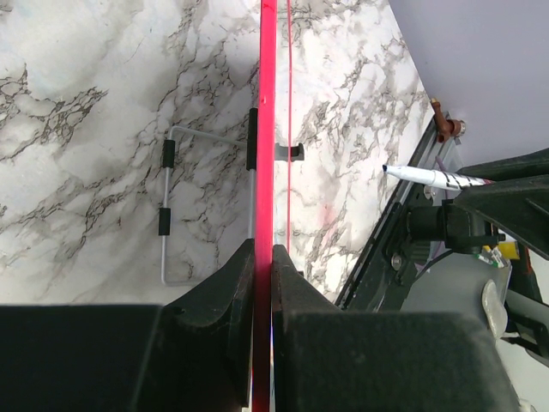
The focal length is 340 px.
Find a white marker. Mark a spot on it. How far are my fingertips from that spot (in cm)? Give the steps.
Where the fingertips would meet: pixel (262, 252), depth: about 14.9 cm
White marker: pixel (447, 180), depth: about 19.5 cm
Forward = object depth - fingertip depth = 19.5 - 14.9 = 4.6 cm
Right of the fingertips: about 10.6 cm
Down from the fingertips: about -3.6 cm
Straight-line distance = sqrt(forward^2 + right^2 + down^2) = sqrt(4.6^2 + 10.6^2 + (-3.6)^2) = 12.1 cm
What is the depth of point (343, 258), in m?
0.495
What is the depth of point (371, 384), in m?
0.030
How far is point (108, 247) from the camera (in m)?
0.286
